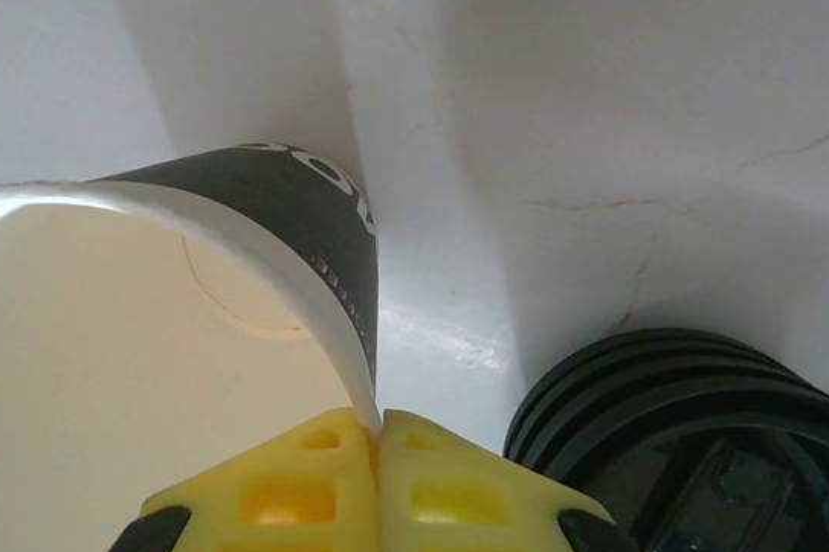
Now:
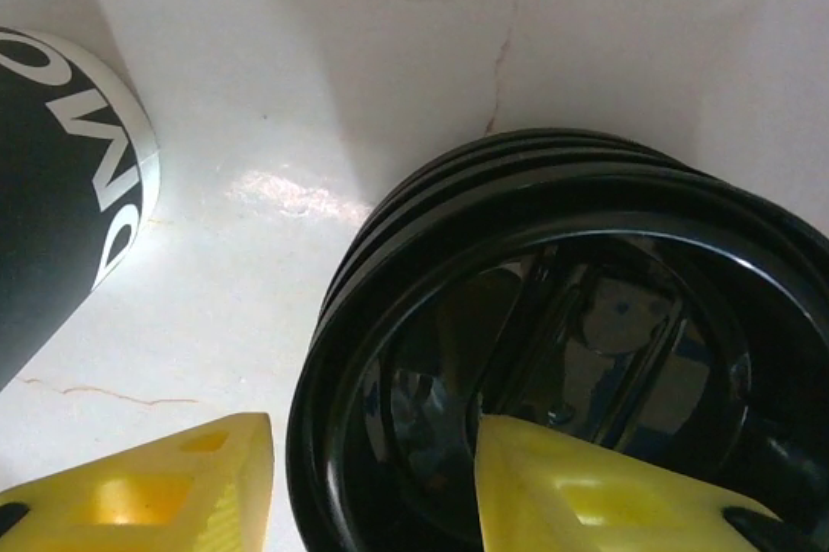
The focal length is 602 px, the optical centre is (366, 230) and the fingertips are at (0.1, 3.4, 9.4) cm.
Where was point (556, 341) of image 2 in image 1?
[700, 493]
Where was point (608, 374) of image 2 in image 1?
[737, 521]
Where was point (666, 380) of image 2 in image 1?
[778, 528]
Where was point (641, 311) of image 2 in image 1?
[765, 477]
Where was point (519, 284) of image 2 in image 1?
[672, 447]
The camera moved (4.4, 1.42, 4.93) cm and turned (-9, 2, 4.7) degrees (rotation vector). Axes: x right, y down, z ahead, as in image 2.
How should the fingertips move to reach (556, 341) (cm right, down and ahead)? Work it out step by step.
Same point in image 1: (700, 493)
Lens distortion: small
Without the rotation = (700, 493) rotated by (9, -2, -4.7) degrees = (673, 358)
Shift in x = 673 - 556 = 117 px
Pixels from centre = 673 - 366 = 307 px
Depth = (focal length * move right - pixels from centre * move ahead) / shift = (602 * 4.4 - 307 * 4.93) / 117 = (2648.8 - 1513.51) / 117 = 1135.29 / 117 = 9.7 cm
Right of the camera = (x - centre x) * depth / focal length = (556 - 366) * 9.7 / 602 = 3.1 cm
Down from the camera = (y - centre y) * depth / focal length = (341 - 230) * 9.7 / 602 = 1.8 cm
Offset = (right, down, depth) - fingertips = (3.1, 1.8, 9.7) - (0.1, 3.4, 9.4) = (3.0, -1.6, 0.3) cm
Between the fingers? maybe
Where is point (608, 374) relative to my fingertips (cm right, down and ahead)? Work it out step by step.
Same point in image 1: (737, 521)
Lens distortion: small
Without the rotation = (737, 521) rotated by (9, -2, -4.7) degrees = (706, 380)
Shift in x = 706 - 608 = 98 px
Pixels from centre = 706 - 366 = 340 px
Depth = (focal length * move right - pixels from centre * move ahead) / shift = (602 * 4.4 - 340 * 4.93) / 98 = (2648.8 - 1676.2) / 98 = 972.6 / 98 = 9.9 cm
Right of the camera = (x - centre x) * depth / focal length = (608 - 366) * 9.9 / 602 = 4.0 cm
Down from the camera = (y - centre y) * depth / focal length = (374 - 230) * 9.9 / 602 = 2.4 cm
Offset = (right, down, depth) - fingertips = (4.0, 2.4, 9.9) - (0.1, 3.4, 9.4) = (3.9, -1.0, 0.5) cm
Between the fingers? maybe
